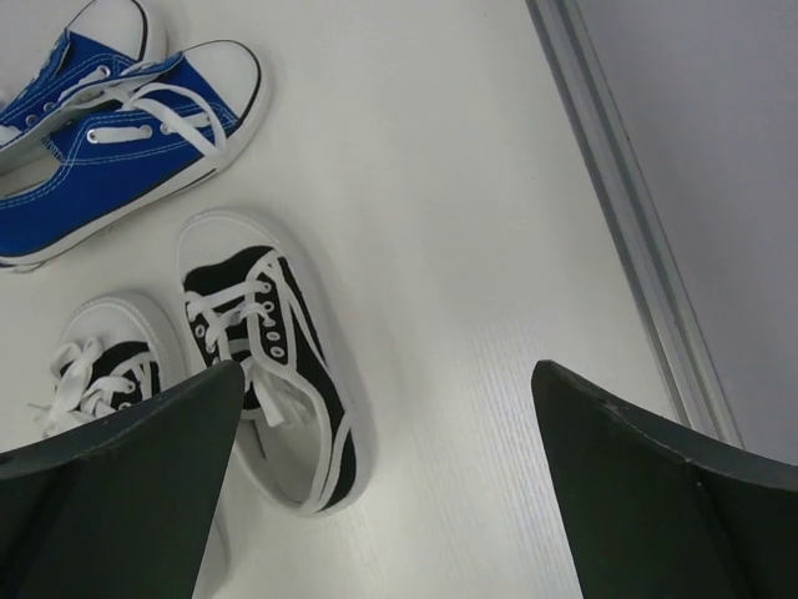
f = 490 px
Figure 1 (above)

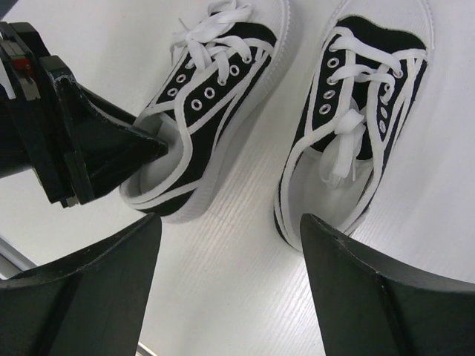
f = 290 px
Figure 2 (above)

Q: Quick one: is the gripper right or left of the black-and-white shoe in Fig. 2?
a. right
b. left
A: b
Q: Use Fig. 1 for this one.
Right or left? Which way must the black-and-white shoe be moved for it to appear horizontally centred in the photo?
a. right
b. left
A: a
